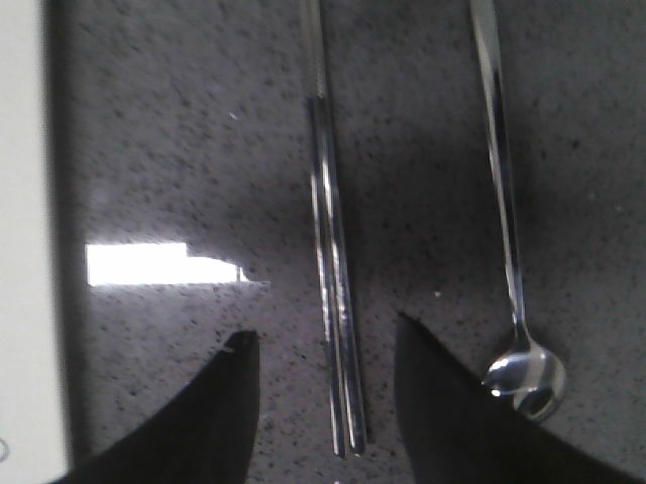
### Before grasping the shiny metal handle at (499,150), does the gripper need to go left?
No

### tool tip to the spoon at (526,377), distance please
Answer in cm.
My estimate: 12.8cm.

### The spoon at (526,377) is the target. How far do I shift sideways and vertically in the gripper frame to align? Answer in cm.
Move 8.3cm right and 6.0cm down.

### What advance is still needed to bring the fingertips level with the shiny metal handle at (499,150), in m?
Roughly 0.094m ahead of the tips.

